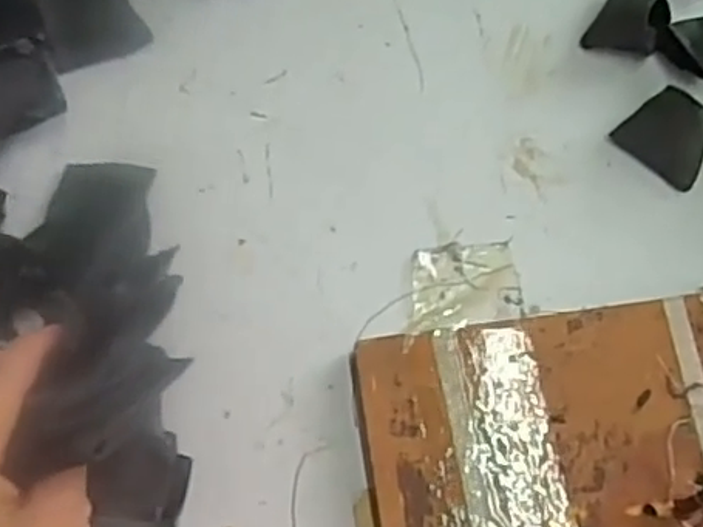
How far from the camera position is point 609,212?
40.1cm

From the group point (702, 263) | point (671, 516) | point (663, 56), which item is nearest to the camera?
point (671, 516)

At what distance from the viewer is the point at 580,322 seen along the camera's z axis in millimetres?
367

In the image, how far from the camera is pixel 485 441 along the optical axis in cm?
34.6

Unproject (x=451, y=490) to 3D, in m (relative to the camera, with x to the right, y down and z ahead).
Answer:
(0.039, 0.089, 0.340)

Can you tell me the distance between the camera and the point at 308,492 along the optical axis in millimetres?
355

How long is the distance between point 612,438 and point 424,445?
0.08m

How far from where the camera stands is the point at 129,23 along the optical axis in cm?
44.2

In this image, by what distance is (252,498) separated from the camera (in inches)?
13.96

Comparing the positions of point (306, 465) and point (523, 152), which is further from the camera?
point (523, 152)

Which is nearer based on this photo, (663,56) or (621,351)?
(621,351)

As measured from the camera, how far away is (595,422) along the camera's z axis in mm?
350

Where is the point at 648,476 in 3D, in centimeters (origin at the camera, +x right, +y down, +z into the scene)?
(11.8, 8.5, 34.0)

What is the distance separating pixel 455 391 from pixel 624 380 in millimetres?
71

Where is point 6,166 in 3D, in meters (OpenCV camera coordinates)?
(-0.154, -0.043, 0.414)

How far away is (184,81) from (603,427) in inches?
9.90

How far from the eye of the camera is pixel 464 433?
348 millimetres

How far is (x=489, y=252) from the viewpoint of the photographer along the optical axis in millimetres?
393

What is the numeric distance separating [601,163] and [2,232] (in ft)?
0.88

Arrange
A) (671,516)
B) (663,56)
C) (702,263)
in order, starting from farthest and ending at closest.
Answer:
(663,56), (702,263), (671,516)

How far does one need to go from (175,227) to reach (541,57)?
0.638 feet

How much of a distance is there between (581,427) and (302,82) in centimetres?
21.0

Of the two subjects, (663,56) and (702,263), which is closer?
(702,263)
